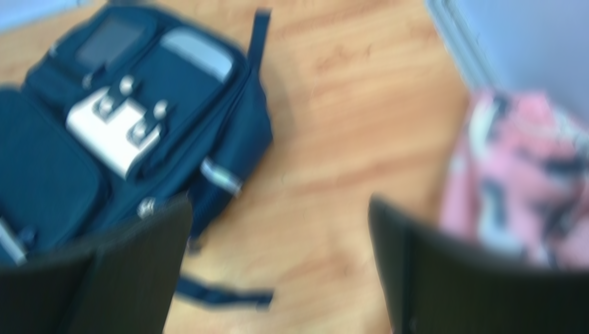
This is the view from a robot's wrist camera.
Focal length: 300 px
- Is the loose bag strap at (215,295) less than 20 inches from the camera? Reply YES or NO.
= YES
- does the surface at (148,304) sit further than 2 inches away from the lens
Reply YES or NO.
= YES
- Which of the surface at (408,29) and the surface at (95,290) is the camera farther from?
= surface at (408,29)
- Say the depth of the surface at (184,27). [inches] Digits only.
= 15.6
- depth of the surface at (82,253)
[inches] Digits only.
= 3.1
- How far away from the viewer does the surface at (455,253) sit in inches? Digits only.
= 3.0
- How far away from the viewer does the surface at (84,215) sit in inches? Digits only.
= 11.2
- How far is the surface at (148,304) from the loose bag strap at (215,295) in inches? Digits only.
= 10.7
